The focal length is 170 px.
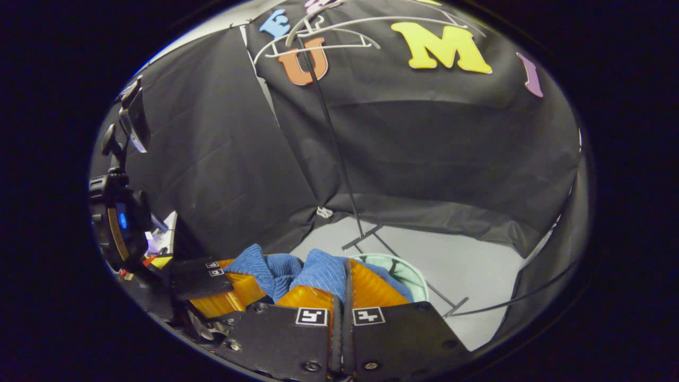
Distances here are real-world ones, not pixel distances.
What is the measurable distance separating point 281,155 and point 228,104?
1.723 feet

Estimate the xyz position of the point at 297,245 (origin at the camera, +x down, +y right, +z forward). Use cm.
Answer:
(40.4, -30.2, 111.7)

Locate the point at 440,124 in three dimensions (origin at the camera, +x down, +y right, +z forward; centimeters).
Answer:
(-32.4, 40.3, 54.9)

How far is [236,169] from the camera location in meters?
0.892

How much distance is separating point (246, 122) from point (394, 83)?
2.698 feet

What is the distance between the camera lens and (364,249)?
3.113 feet

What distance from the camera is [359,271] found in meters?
0.116

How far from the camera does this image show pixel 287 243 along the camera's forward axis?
113.5 cm

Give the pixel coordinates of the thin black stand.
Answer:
[333,137]

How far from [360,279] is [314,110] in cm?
91.3

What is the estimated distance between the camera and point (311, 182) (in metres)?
1.186

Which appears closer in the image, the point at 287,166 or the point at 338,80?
the point at 338,80

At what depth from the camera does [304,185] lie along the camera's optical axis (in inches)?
45.83

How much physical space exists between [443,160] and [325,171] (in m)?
0.704

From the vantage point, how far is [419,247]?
0.869m

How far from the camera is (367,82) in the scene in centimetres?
55.7

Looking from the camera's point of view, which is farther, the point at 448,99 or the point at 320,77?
the point at 320,77

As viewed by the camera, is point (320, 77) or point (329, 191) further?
point (329, 191)
